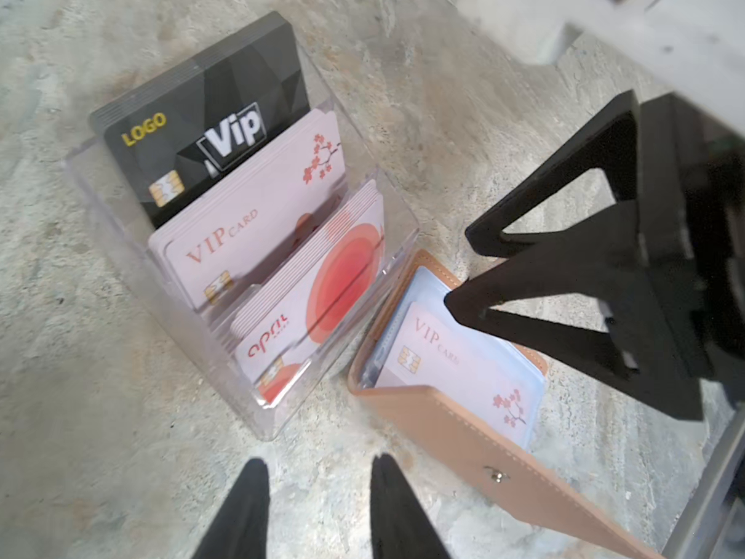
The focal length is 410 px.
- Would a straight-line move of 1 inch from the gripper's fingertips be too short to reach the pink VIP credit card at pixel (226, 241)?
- Yes.
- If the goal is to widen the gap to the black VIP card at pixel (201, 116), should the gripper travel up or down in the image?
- Down.
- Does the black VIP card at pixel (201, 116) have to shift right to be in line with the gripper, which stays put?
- Yes.
